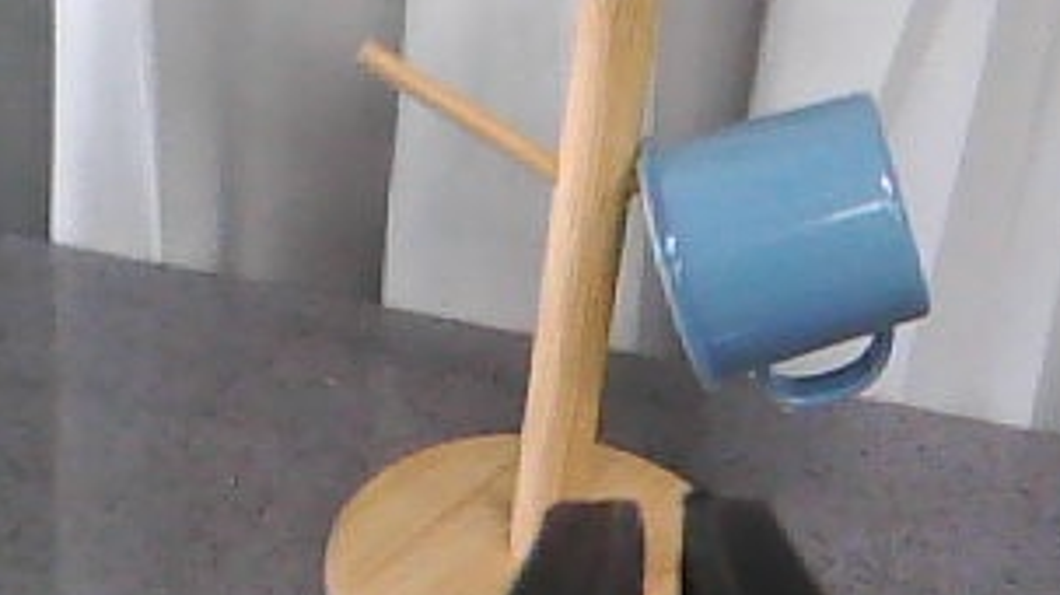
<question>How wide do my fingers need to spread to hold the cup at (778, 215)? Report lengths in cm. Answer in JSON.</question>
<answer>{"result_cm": 6.9}</answer>
